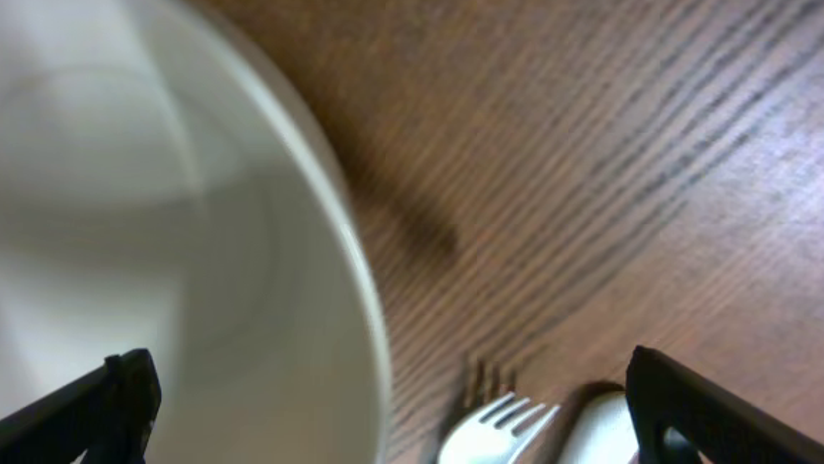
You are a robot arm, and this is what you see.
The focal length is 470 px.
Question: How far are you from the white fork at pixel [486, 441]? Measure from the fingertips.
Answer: 82 millimeters

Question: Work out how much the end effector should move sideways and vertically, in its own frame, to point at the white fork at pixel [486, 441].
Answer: right: 35 millimeters / down: 65 millimeters

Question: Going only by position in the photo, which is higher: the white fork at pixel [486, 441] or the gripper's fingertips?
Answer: the gripper's fingertips

